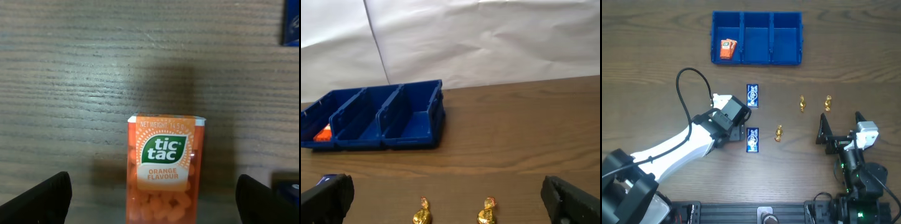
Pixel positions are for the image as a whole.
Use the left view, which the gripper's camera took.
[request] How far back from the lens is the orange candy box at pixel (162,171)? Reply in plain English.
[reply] I'd estimate 9.1 centimetres.
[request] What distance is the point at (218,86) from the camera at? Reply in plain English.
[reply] Roughly 11.0 centimetres.
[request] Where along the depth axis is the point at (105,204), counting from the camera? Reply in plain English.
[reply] I'd say 11.5 centimetres.
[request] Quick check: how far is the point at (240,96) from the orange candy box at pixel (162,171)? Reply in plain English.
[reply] Estimated: 6.0 centimetres.
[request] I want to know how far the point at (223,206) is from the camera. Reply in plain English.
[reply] Estimated at 11.6 centimetres.
